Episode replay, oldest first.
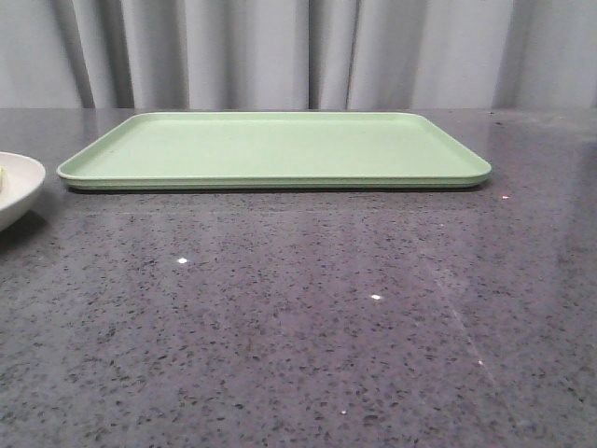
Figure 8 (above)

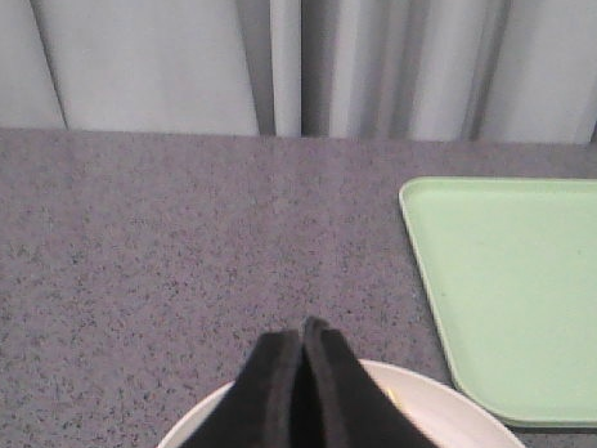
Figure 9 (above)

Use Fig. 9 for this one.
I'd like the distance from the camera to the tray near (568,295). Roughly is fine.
Roughly 0.45 meters.
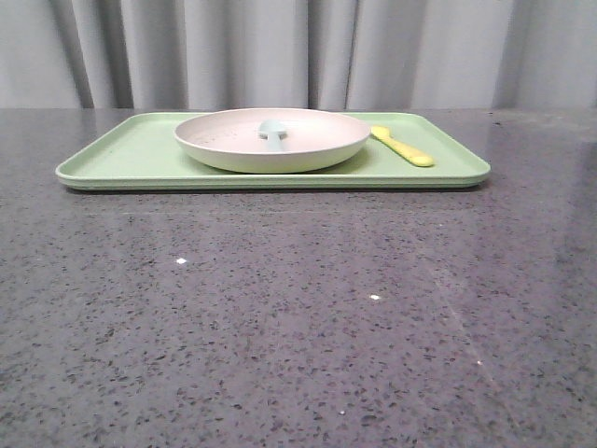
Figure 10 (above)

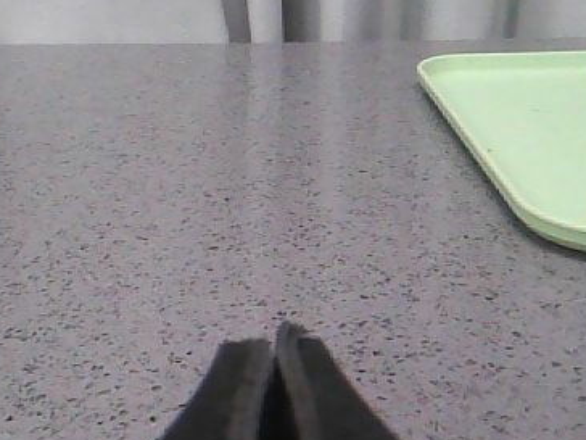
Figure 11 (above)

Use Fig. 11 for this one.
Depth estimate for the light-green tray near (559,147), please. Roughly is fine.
It's 0.41 meters away.
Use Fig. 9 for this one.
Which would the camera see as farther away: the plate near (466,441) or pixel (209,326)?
Pixel (209,326) lies farther out.
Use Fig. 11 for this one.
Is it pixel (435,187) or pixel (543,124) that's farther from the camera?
The more distant is pixel (543,124).
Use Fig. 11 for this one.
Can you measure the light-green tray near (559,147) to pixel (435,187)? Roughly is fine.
0.09 meters
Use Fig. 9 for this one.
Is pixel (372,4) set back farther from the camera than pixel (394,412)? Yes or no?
Yes
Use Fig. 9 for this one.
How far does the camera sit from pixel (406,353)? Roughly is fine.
Its depth is about 0.40 meters.
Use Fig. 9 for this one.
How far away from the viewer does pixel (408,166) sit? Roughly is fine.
Roughly 0.61 meters from the viewpoint.
